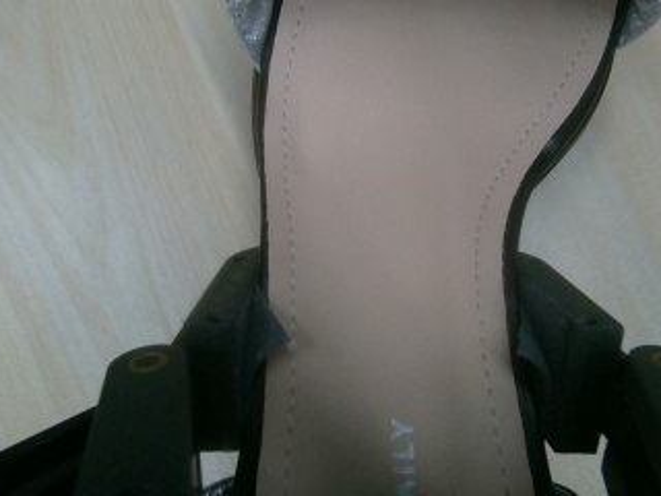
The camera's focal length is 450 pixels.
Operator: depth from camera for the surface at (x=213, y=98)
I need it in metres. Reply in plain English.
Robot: The depth of the surface at (x=213, y=98) is 0.134 meters.
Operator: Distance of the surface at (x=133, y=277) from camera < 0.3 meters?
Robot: Yes
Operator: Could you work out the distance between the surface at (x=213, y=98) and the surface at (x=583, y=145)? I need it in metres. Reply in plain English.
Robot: Taking depth into account, the surface at (x=213, y=98) and the surface at (x=583, y=145) are 0.106 meters apart.
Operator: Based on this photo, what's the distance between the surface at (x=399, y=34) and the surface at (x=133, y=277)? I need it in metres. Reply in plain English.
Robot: The distance of the surface at (x=399, y=34) from the surface at (x=133, y=277) is about 0.100 meters.
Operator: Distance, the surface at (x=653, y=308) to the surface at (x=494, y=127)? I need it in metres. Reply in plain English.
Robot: Measured point to point, the surface at (x=653, y=308) and the surface at (x=494, y=127) are 0.069 meters apart.
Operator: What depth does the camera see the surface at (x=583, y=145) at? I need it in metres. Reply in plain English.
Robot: From the viewpoint of this photo, the surface at (x=583, y=145) is 0.121 meters away.
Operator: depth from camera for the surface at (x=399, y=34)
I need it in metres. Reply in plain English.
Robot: The depth at the surface at (x=399, y=34) is 0.116 meters.
